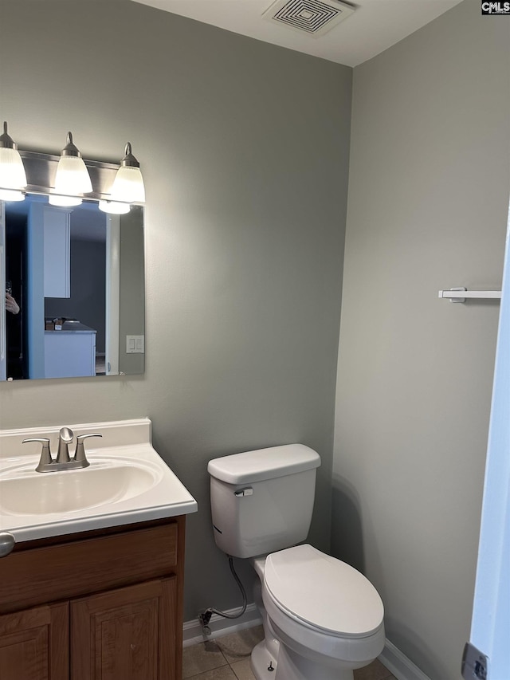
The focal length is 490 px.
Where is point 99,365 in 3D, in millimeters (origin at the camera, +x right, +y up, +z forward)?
(-566, -93, 1787)

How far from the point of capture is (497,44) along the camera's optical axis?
5.02 ft

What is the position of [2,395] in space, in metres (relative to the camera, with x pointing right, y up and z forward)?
(-0.85, -0.19, 1.65)

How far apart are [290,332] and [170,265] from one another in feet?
2.00

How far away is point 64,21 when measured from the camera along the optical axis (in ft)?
5.32

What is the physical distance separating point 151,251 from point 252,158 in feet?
1.90

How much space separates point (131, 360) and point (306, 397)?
0.82 metres

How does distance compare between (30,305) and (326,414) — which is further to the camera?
(326,414)

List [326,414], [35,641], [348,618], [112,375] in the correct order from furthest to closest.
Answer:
[326,414], [112,375], [348,618], [35,641]

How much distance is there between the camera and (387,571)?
2.01 meters

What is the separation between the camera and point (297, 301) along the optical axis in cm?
217

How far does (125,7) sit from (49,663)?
80.7 inches

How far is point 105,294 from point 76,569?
35.8 inches

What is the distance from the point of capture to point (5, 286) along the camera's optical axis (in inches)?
63.7

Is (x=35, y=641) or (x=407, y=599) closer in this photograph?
(x=35, y=641)

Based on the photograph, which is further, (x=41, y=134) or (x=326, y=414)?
(x=326, y=414)

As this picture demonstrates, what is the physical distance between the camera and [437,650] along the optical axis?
178cm

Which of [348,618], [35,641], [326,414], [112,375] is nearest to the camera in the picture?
[35,641]

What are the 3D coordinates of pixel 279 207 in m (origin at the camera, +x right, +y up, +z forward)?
(0.10, 0.56, 2.08)

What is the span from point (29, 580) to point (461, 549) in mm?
1353

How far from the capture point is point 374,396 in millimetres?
2066

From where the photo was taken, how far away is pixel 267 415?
2.15 metres

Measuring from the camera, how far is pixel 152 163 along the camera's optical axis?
71.2 inches
